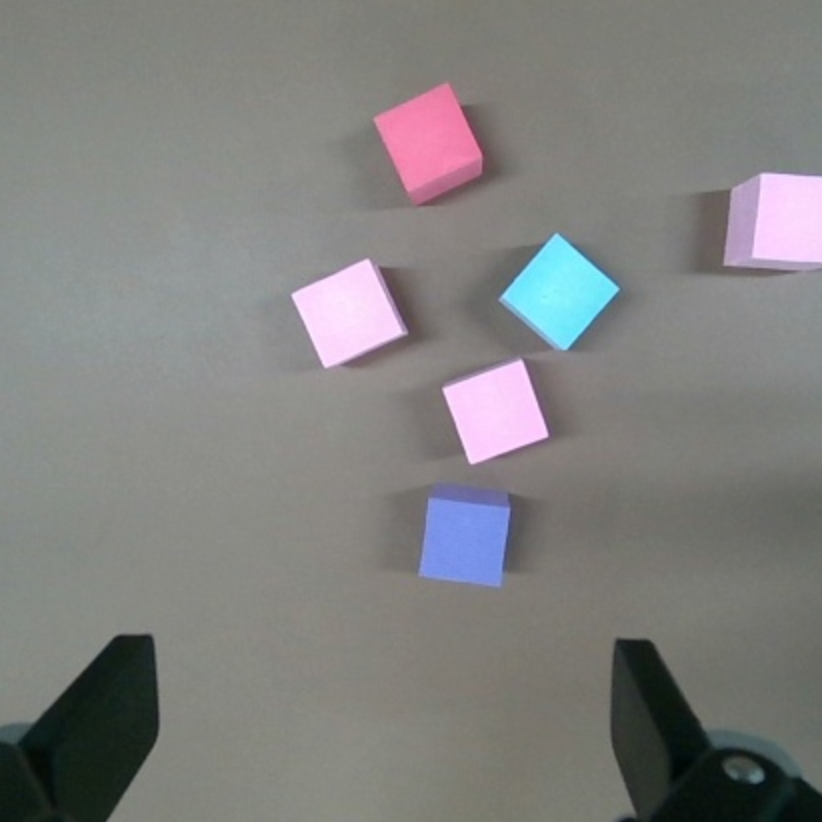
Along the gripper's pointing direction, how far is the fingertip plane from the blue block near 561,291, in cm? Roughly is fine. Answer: 40 cm
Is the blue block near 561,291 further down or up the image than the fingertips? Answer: Up
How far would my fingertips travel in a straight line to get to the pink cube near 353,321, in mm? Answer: 420 mm
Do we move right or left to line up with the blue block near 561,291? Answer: Right
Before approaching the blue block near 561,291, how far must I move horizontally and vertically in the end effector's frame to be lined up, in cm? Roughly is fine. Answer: 10 cm right, 10 cm up
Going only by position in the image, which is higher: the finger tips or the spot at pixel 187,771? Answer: The finger tips
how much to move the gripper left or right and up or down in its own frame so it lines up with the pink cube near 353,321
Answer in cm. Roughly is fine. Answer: 5 cm left, 8 cm up
